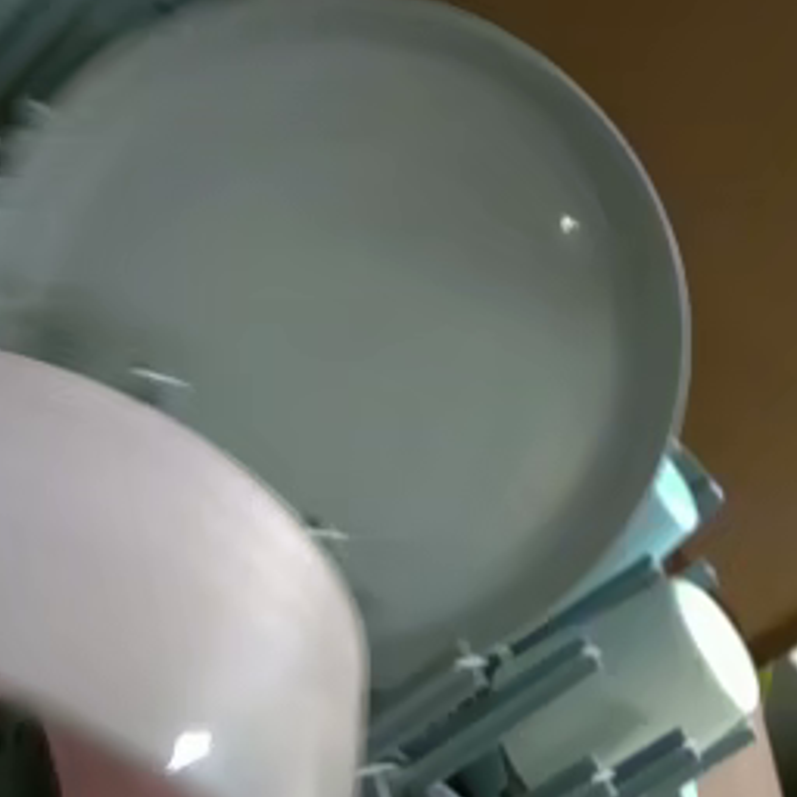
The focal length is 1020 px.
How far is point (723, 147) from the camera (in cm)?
69.0
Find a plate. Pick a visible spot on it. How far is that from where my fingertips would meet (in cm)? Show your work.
Where the fingertips would meet: pixel (540, 747), depth ≈ 9.5 cm
Plate: pixel (337, 231), depth ≈ 27.1 cm
Forward = object depth − fingertip depth = 27.1 − 9.5 = 17.6 cm
Right of the fingertips ≈ -5.6 cm
Down from the fingertips ≈ -7.6 cm
Total distance = √(forward² + right² + down²) = √(17.6² + (-5.6)² + (-7.6)²) = 20.0 cm
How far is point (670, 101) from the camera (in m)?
0.678
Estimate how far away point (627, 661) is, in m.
0.356
